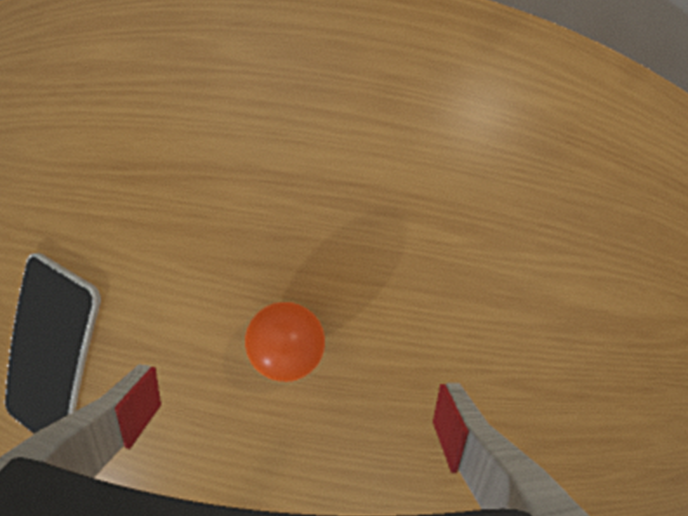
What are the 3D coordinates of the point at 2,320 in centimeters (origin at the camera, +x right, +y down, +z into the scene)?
(-26.6, 4.6, 21.7)

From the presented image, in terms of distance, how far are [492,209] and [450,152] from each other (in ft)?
0.14

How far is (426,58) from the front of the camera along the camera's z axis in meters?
0.21

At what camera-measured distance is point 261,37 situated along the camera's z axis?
21.2 cm

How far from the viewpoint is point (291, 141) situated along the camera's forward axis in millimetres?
216

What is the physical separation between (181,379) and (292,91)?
19.1cm

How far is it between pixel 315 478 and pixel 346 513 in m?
0.04

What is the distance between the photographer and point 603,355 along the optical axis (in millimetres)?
230

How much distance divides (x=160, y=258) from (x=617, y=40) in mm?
790

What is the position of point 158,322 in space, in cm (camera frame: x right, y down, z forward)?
(-11.5, 4.0, 22.0)

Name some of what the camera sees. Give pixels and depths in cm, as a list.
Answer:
- phone (49, 343): 21.1 cm
- ball (285, 341): 18.1 cm

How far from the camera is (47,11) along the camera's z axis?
0.20 meters

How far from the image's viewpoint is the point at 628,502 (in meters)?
0.24

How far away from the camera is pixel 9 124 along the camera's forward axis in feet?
0.68

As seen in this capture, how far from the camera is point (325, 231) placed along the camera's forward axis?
0.22 meters
